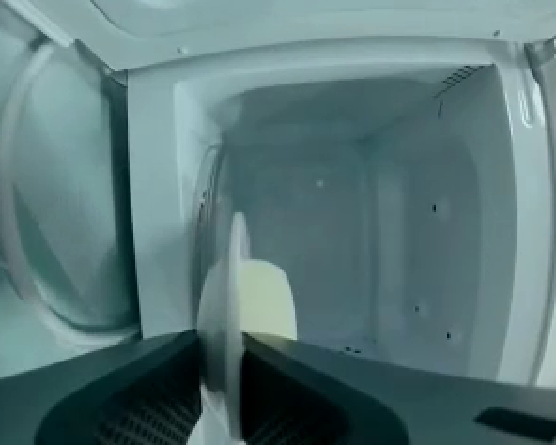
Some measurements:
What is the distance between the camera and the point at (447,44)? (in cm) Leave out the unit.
12.7
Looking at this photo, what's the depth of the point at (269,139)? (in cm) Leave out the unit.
36.5
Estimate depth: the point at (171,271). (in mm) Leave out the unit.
144
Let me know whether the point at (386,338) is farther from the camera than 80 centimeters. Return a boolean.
false
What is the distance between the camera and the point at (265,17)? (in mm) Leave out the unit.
100
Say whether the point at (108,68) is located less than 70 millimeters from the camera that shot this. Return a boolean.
false
